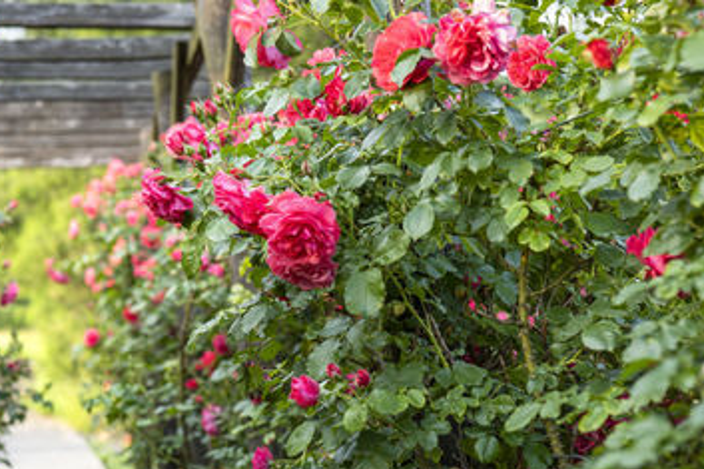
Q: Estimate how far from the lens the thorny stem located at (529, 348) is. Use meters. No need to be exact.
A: 1.50 meters.
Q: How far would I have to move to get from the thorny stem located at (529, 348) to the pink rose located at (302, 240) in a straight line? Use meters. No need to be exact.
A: 0.26 meters.
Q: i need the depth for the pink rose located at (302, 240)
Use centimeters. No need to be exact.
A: 141 centimeters.
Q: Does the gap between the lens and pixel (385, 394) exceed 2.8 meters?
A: No.
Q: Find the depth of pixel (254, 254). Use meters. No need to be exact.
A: 1.62 meters.
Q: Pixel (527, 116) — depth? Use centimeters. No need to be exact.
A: 149 centimeters.
